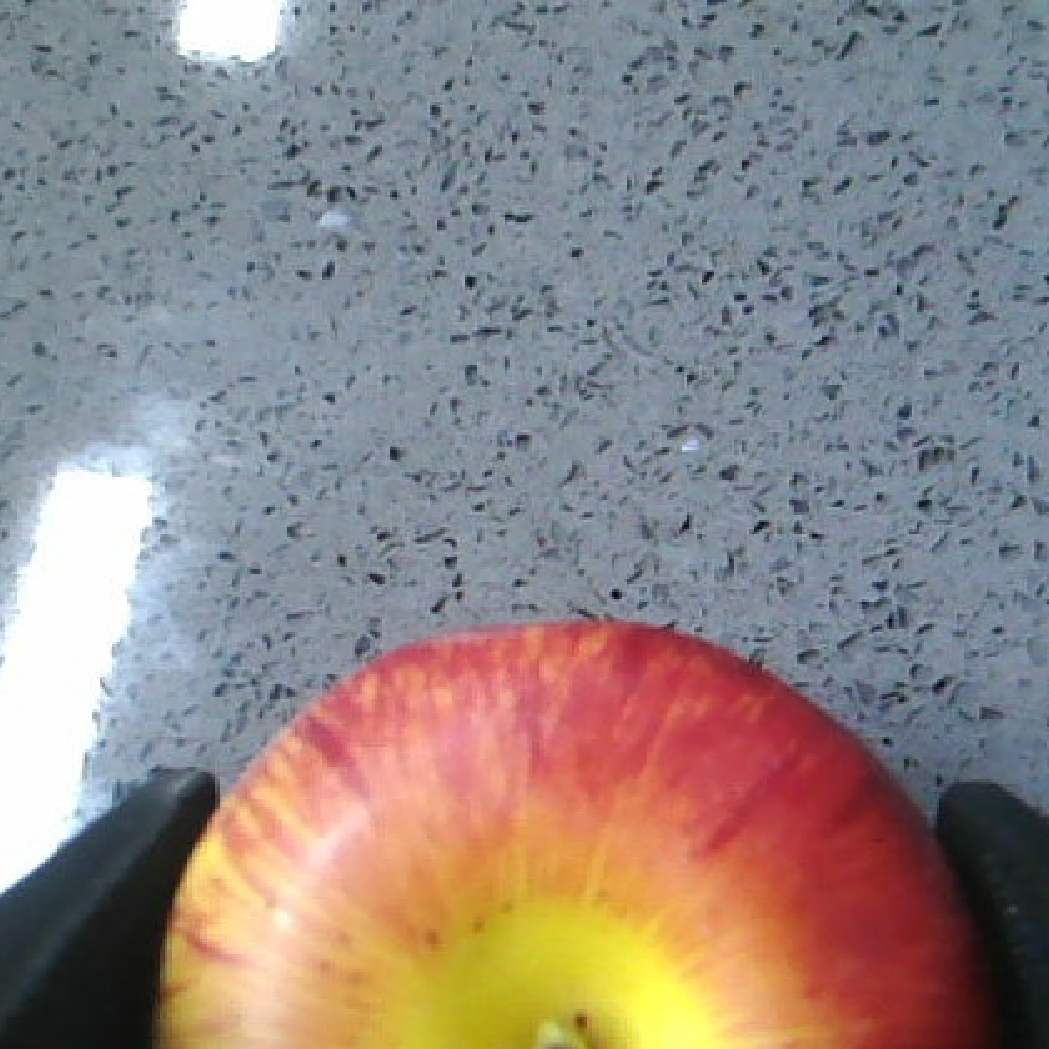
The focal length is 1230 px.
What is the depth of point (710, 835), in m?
0.087
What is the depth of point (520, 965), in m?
0.086
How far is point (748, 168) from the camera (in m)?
0.185
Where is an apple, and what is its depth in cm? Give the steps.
Location: (563, 912)
Opposite edges: (176, 910), (965, 910)
Size in pixels = 965 - 176 = 789 px
True size ~ 5.9 cm
Distance from the camera = focal length * true size / size in pixels = 1230 * 5.9 / 789 = 9.2 cm
